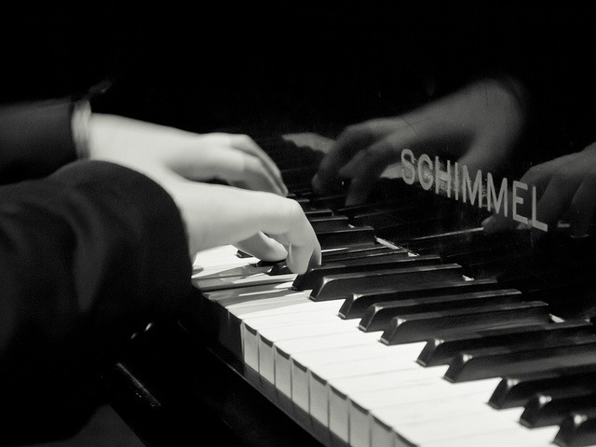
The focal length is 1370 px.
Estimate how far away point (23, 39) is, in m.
0.91
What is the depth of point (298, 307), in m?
0.65
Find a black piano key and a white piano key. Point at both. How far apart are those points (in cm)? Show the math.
Black piano key: pixel (461, 321), depth ~ 60.4 cm
White piano key: pixel (352, 370), depth ~ 56.4 cm
Offset across the image ~ 5.3 cm
Depth offset = 60.4 - 56.4 = 4.0 cm
Distance = sqrt(offset across the image**2 + depth offset**2) = sqrt(5.3**2 + 4.0**2) = 6.6 cm
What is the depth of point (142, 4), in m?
0.83
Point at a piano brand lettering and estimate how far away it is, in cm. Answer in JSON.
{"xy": [470, 188], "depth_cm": 64.0}
